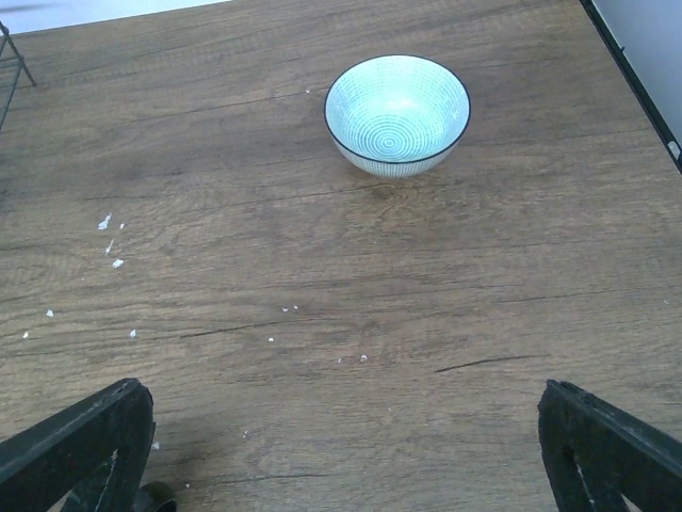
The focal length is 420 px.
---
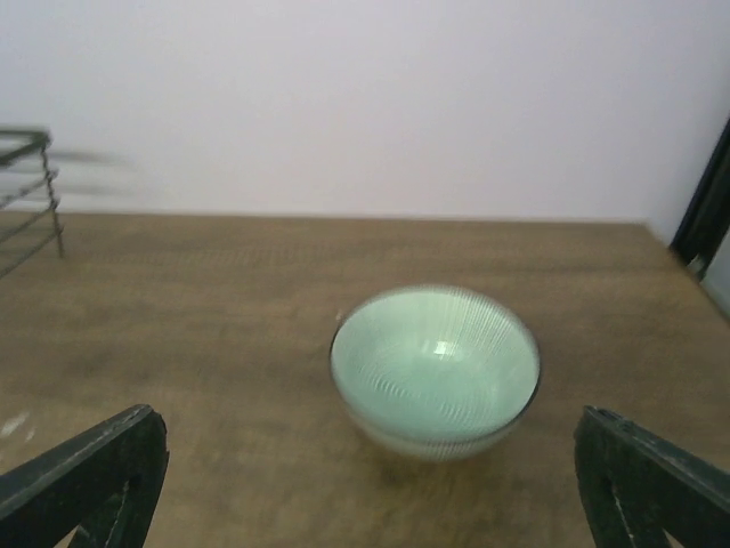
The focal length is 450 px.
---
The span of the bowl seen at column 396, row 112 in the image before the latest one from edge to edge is 110 mm.
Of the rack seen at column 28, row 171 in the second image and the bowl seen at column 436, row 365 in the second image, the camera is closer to the bowl.
